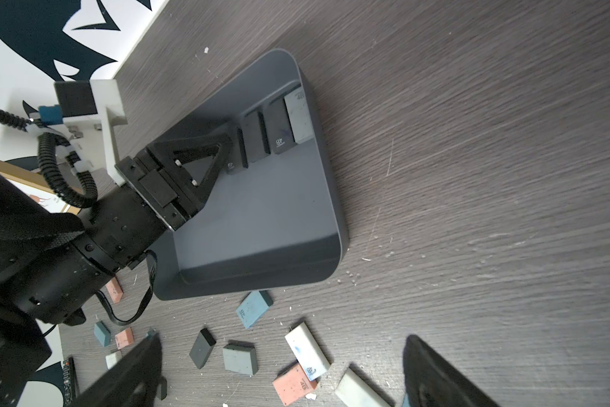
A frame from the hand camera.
<question>Is the box at (270, 212) less than 400 mm away from the gripper tips or not? (Y/N)</question>
<answer>Y</answer>
